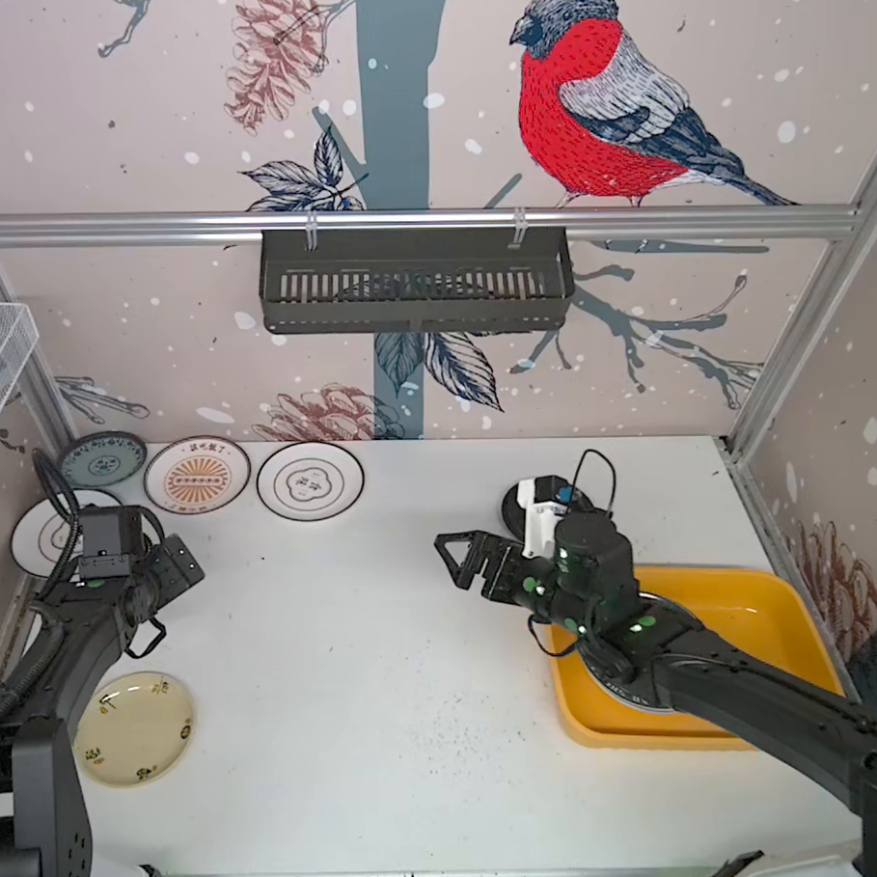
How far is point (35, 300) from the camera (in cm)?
105.3
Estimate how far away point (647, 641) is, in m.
0.619
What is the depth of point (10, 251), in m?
0.998
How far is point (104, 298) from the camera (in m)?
1.058
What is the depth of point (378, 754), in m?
0.884
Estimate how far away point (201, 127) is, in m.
0.884
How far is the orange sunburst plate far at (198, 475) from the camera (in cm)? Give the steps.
Opposite edges: (144, 475), (251, 475)
Real span ≈ 18.2 cm
Apparent span = 251 − 144 = 107 px
Focal length ≈ 700 px
Distance = focal length × real span ÷ apparent span = 700 × 18.2 ÷ 107 = 119.1 cm
